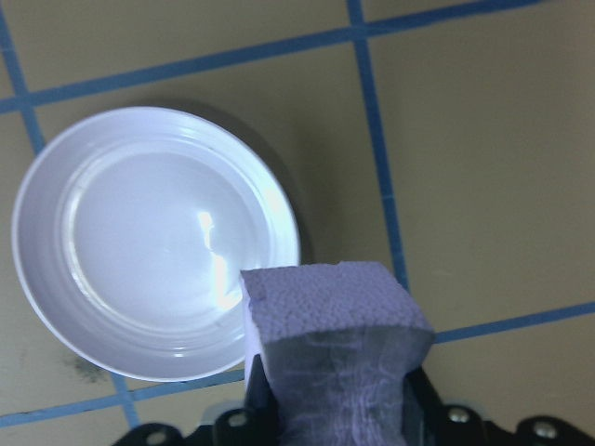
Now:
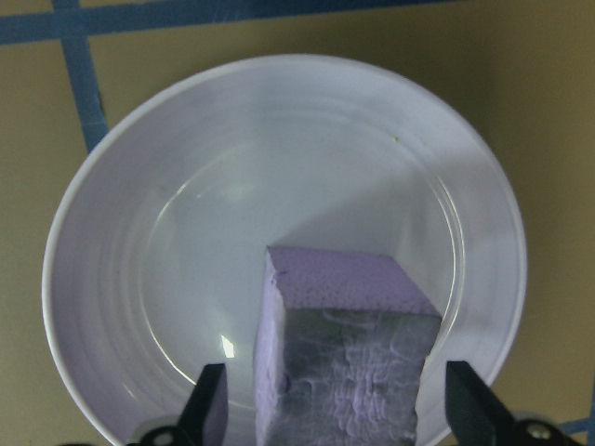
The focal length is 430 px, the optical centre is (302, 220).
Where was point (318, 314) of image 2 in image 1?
moved
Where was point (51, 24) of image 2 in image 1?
[14, 103]
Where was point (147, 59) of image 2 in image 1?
[65, 116]
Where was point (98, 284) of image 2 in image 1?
[47, 245]
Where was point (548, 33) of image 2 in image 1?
[303, 73]
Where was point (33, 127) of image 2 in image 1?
[10, 159]
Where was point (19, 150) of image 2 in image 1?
[4, 173]
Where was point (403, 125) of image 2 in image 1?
[210, 139]
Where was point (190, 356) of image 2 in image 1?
[109, 290]
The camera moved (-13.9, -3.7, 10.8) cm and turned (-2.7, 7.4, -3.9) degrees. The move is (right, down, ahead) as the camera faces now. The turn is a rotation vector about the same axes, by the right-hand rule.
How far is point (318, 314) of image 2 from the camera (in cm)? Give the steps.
Match in image 1: it moved, so can't triangulate
Depth by eye ≈ 14.5 cm
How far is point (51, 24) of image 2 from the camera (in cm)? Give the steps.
Match in image 1: (14, 103)
Lens distortion: small
With the camera's turn undone = (14, 103) rotated by (2.7, -7.4, 3.9) degrees = (-69, 44)
Disparity in x = -69 − 51 = -120 px
Pixels from centre = -69 − 302 = -371 px
Depth = (focal length × move right − pixels from centre × move ahead) ÷ disparity = (430 × (-13.9) − (-371) × 10.8) ÷ (-120) = (-5977 − (-4006.8)) ÷ (-120) = -1970.2 ÷ (-120) = 16.4 cm
